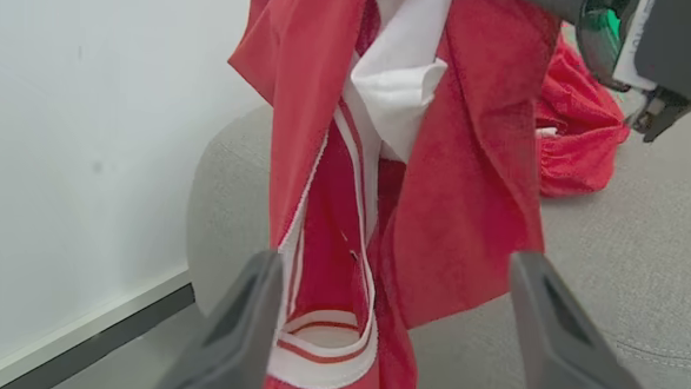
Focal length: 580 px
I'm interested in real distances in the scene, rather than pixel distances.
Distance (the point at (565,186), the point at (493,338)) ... 138 millimetres
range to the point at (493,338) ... 414 millimetres
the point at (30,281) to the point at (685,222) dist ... 659 millimetres
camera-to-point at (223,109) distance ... 765 millimetres
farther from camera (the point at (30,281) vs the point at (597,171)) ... the point at (30,281)
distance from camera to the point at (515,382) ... 404 millimetres
